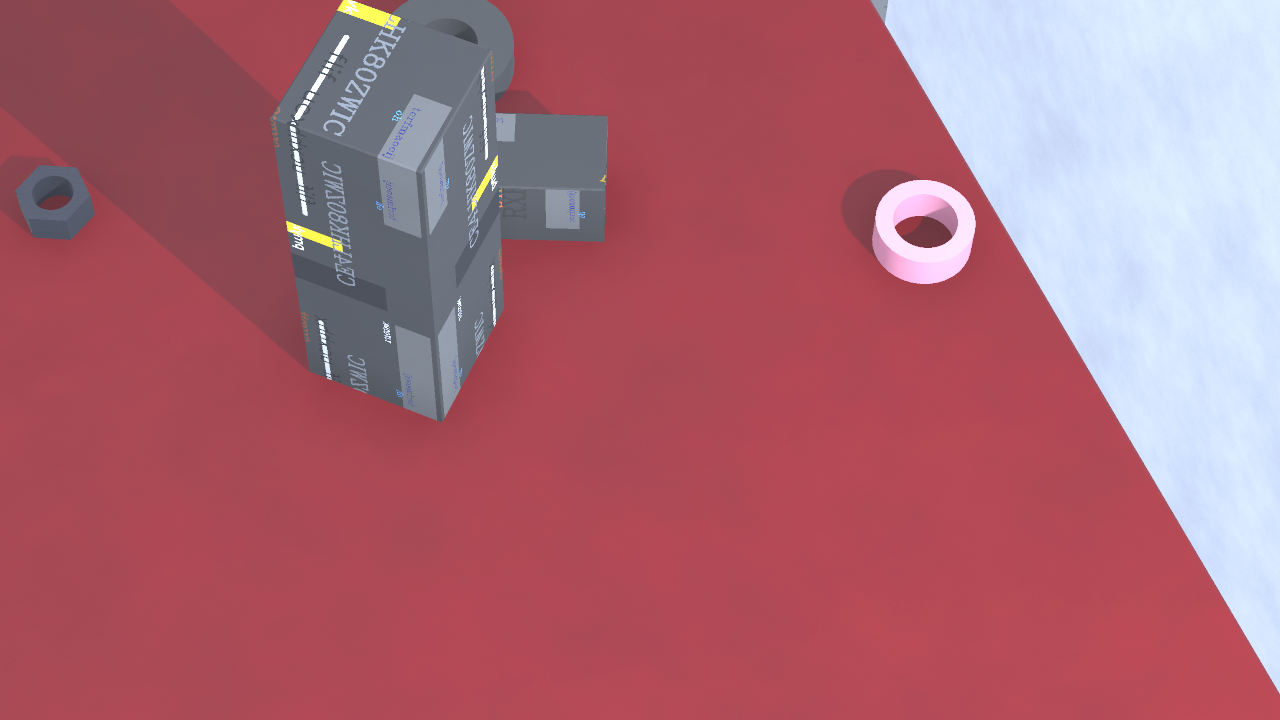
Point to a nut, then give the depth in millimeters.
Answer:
(47, 188), 1412 millimeters

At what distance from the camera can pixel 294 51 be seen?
1.469 m

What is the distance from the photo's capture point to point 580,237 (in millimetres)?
1407

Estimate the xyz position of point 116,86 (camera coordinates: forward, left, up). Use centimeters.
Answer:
(145.5, 26.8, 14.0)

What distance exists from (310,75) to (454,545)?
243 mm

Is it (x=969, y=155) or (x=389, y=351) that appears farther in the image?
(x=969, y=155)

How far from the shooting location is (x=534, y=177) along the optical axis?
1.375 metres

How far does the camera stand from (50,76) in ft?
4.783

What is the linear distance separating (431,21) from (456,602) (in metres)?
0.323

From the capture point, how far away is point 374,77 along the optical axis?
1.204 meters

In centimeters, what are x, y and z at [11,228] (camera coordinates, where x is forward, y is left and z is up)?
(140.9, 31.1, 6.5)

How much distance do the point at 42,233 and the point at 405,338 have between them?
219 mm

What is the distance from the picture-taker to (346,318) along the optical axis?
1309 mm

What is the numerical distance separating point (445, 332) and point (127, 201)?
0.213 m

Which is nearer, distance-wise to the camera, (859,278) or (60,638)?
(60,638)

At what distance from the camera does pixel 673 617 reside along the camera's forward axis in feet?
4.277

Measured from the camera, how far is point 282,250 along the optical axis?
140.5cm
